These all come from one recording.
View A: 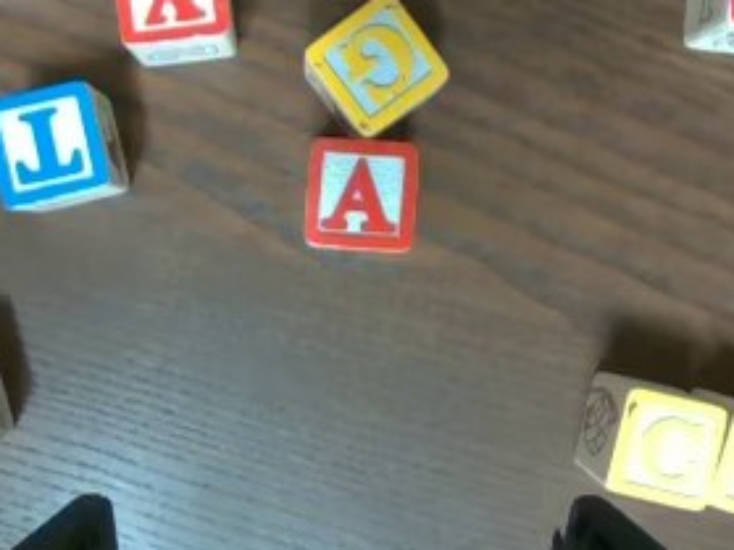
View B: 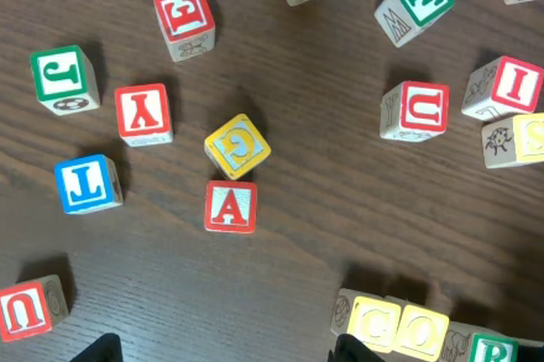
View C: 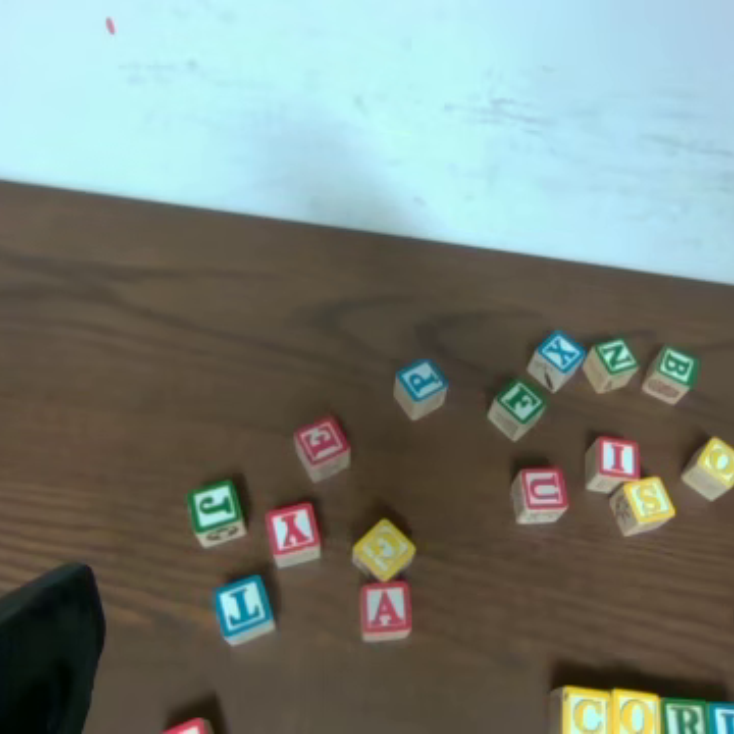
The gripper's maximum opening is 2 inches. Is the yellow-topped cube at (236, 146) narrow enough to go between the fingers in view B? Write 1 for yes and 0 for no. 1
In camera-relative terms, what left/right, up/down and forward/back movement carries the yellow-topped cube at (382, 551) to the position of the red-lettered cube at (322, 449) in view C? Left: 1.7 inches / up: 2.4 inches / forward: 1.2 inches
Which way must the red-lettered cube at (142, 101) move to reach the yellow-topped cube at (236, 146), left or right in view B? Right
